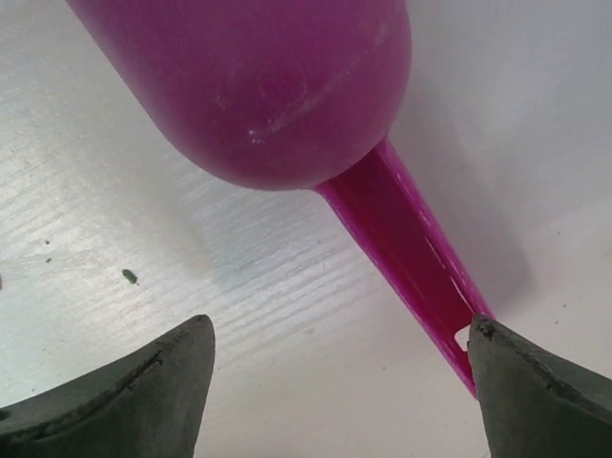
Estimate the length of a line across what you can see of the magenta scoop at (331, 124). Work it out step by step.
Physical size ≈ 4.0 cm
Edge pixels: (277, 190), (410, 30)
Size in pixels = √((410 - 277)² + (190 - 30)²) = 208 px
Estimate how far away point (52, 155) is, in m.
0.121
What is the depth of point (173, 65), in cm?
8.2
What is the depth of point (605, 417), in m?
0.072
